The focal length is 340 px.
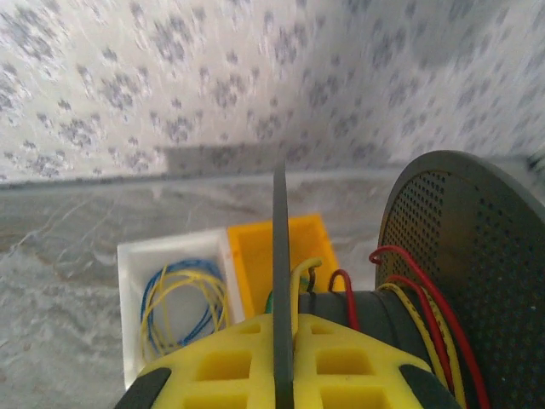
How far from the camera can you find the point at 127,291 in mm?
345

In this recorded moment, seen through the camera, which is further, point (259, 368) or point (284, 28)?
point (284, 28)

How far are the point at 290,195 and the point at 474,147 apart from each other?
0.37 meters

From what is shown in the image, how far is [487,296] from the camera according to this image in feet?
0.35

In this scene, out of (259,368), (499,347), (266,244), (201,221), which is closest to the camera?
(259,368)

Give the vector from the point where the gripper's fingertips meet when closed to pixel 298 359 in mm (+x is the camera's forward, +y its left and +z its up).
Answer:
(-26, -3, 4)

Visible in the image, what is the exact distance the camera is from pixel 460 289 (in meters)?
0.12

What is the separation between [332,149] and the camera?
1.748ft

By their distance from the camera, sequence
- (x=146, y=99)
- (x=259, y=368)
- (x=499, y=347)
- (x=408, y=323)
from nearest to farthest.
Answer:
(x=259, y=368)
(x=499, y=347)
(x=408, y=323)
(x=146, y=99)

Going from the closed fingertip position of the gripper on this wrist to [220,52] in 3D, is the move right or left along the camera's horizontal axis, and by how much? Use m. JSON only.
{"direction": "left", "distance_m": 0.057}

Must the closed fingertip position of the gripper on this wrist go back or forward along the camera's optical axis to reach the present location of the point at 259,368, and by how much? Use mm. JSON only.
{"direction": "back", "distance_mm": 29}

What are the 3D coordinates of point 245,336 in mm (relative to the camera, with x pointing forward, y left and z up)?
(76, 7, -30)

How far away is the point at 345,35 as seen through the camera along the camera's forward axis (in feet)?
1.13

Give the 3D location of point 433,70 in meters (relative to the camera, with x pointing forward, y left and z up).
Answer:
(0.414, -0.195, 0.168)

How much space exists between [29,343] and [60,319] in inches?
1.46

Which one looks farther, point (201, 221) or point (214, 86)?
point (201, 221)

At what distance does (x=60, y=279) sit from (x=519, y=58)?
643 millimetres

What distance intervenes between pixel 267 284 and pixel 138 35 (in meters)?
0.32

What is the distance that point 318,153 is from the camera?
535 mm

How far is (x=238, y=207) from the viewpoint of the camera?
500 mm

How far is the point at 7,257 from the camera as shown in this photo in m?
0.41

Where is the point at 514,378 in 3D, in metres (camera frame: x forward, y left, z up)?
(0.096, -0.069, -0.051)

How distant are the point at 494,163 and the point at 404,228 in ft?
2.07

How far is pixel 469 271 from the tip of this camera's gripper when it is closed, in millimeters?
71

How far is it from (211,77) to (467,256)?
12.64 inches

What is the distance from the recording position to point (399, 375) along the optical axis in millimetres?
60

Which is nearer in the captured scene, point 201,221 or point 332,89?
point 332,89
